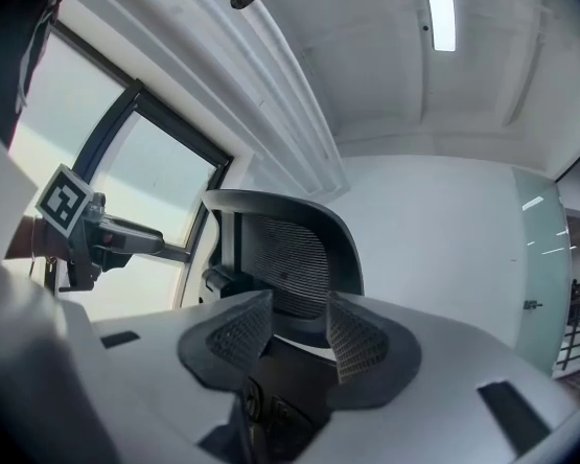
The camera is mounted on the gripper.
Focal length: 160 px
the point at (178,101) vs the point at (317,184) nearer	The point at (178,101).
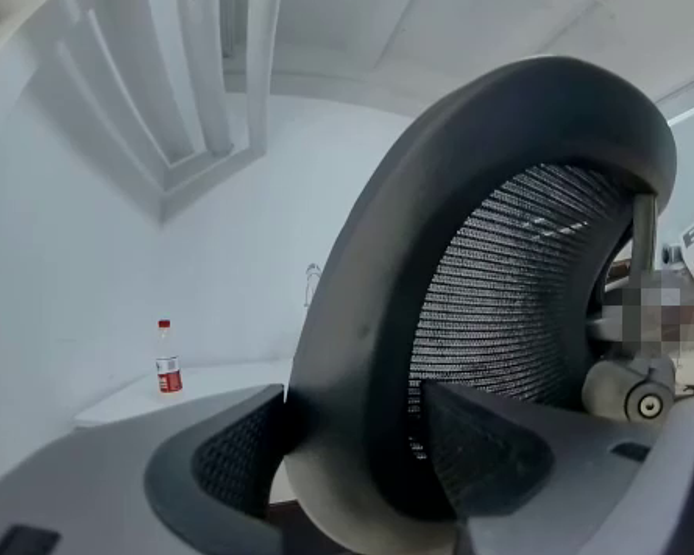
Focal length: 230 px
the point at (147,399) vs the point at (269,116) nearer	The point at (147,399).
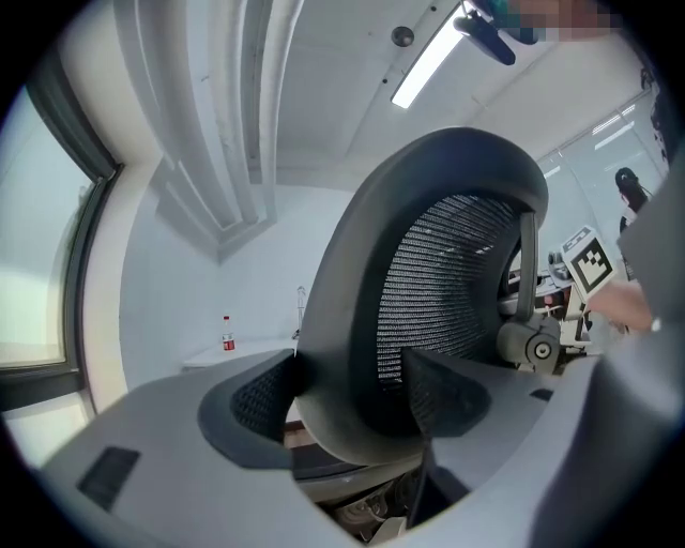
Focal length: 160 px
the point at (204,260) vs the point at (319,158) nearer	The point at (204,260).
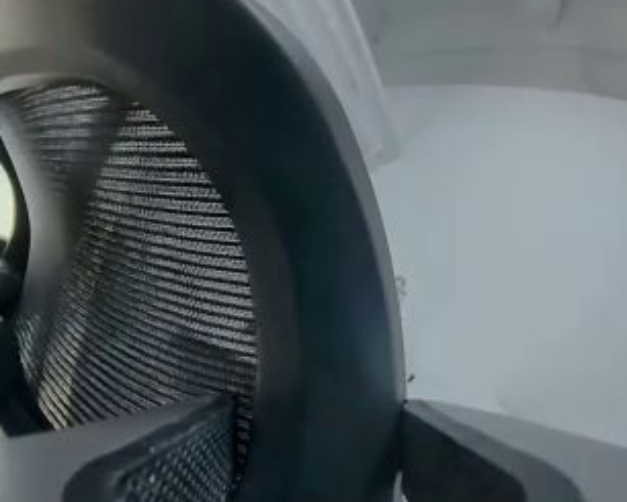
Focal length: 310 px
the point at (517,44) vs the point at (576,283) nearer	The point at (576,283).
